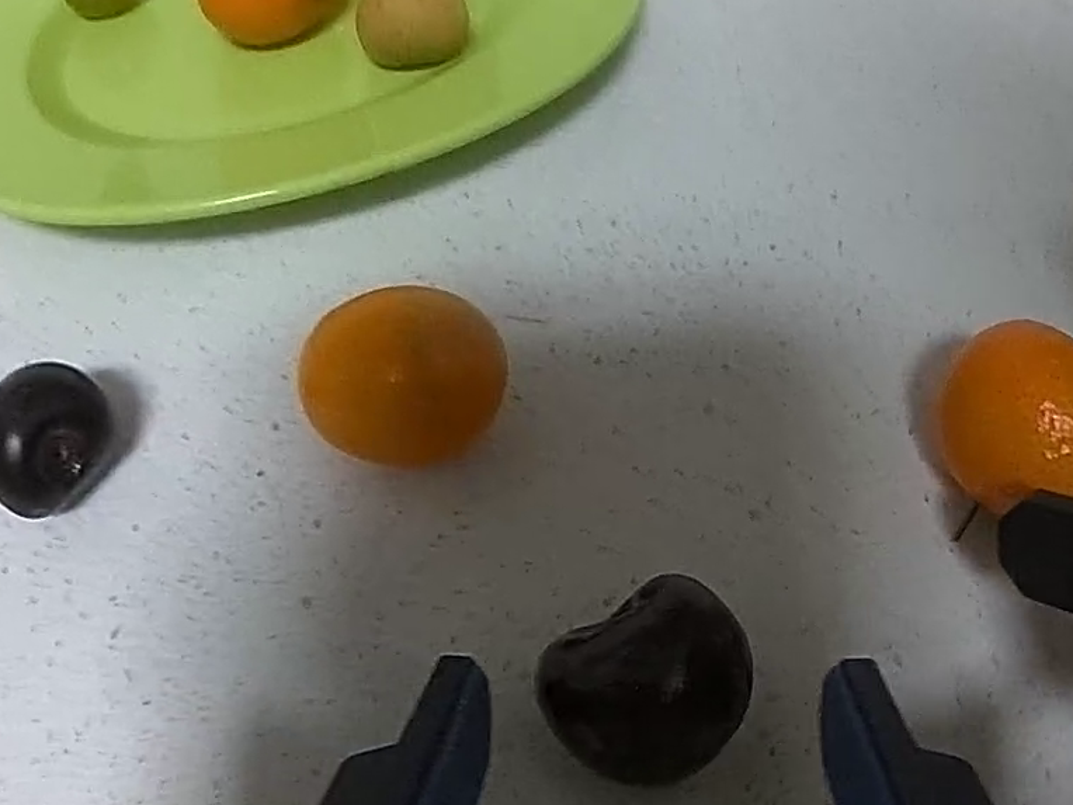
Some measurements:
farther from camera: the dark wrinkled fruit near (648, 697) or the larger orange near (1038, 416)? The larger orange lies farther out.
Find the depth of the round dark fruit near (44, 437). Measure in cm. 12.1 cm or so.
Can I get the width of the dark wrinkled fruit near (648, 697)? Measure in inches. I'd say 1.2 in.
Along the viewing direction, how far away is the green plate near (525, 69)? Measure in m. Depth: 0.192 m.
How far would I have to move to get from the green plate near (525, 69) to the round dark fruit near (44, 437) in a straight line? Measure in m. I'd say 0.136 m.
